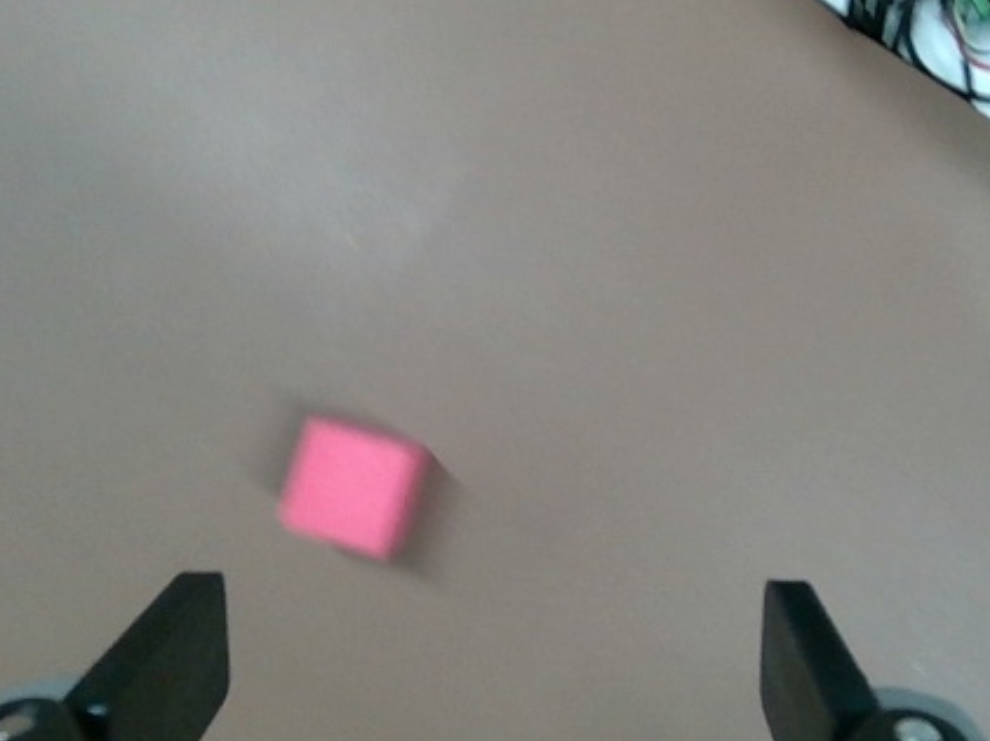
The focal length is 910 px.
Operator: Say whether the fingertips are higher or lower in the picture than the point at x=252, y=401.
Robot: lower
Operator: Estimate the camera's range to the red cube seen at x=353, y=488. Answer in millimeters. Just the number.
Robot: 507
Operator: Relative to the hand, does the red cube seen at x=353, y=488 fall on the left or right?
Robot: left
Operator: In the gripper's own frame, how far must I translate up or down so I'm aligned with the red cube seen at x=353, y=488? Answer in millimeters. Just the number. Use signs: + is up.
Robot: -80
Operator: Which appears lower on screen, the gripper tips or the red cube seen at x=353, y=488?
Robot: the gripper tips
